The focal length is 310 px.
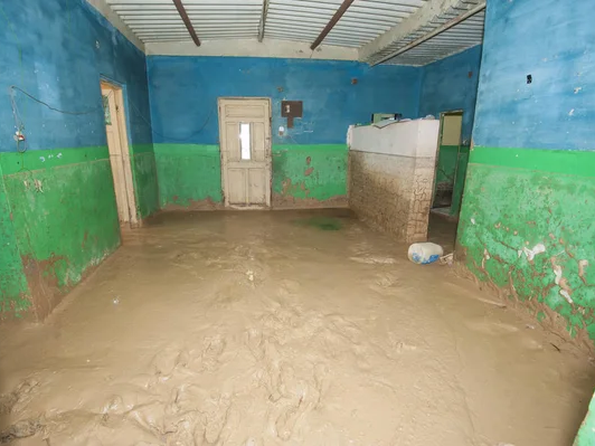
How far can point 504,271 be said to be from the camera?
302 cm

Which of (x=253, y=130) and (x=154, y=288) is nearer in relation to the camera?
(x=154, y=288)

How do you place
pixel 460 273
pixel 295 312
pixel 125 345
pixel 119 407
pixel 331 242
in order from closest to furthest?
pixel 119 407
pixel 125 345
pixel 295 312
pixel 460 273
pixel 331 242

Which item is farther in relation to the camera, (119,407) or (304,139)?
(304,139)

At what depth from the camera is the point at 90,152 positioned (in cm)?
348

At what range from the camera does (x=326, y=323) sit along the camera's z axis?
256 cm

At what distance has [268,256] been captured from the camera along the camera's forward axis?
3.97 m

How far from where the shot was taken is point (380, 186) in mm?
5286

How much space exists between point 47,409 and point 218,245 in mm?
2750

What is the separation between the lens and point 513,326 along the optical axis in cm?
264

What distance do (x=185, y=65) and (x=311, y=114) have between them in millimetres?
2607

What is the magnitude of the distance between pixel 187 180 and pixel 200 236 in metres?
2.13

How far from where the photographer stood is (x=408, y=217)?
4.45 meters

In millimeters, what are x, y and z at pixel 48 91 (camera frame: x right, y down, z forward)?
(-2255, -1196, 2739)

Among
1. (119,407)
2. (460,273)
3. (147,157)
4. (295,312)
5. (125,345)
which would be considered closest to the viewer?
(119,407)

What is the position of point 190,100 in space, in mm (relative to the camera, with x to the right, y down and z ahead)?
(-2089, -2400, 6028)

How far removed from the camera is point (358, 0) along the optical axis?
3895mm

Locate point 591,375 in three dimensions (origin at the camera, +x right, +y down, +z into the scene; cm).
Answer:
(191, 99, 215)

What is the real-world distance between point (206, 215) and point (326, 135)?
2981mm

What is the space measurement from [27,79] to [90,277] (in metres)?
1.96

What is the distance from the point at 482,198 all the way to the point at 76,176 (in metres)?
4.18

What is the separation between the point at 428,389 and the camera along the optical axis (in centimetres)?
196
